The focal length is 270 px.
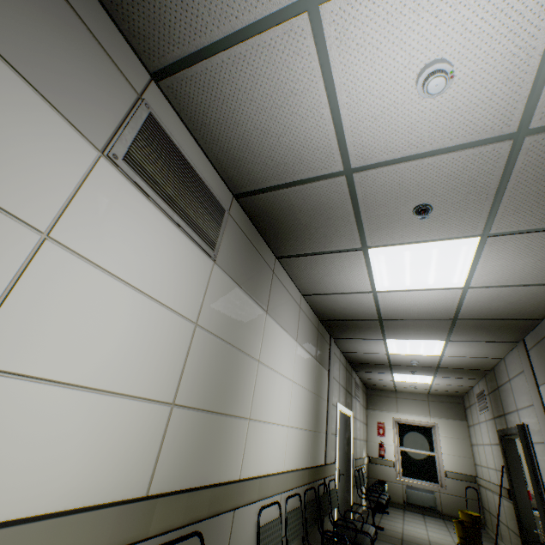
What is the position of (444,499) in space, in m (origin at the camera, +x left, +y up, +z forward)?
(-5.00, -6.61, 8.00)

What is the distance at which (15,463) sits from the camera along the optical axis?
96cm

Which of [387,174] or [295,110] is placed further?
[387,174]

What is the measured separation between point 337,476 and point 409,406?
5617 millimetres

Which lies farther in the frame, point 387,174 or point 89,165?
point 387,174

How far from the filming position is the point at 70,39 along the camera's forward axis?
1.24m

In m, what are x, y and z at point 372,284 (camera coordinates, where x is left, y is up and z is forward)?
(-1.26, -0.15, 3.46)

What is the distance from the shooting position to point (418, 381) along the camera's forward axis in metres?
7.86

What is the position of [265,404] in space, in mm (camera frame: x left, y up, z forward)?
(69, -1306, 2710)

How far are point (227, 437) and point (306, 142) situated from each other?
7.34ft

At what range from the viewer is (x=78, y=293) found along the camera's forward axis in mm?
1189

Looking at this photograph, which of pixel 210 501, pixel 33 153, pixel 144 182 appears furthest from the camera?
pixel 210 501

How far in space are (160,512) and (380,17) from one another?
8.75 feet

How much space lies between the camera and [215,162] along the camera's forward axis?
84.1 inches

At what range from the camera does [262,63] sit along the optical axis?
1.50m

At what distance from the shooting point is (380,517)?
6834 millimetres

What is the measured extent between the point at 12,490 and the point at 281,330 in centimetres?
251

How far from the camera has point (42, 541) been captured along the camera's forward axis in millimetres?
966

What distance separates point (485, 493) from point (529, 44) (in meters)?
10.1

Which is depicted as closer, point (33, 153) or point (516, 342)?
point (33, 153)

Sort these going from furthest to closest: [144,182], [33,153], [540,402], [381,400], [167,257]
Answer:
[381,400]
[540,402]
[167,257]
[144,182]
[33,153]

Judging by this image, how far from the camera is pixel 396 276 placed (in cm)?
320

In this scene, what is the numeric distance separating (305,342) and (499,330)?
9.55ft
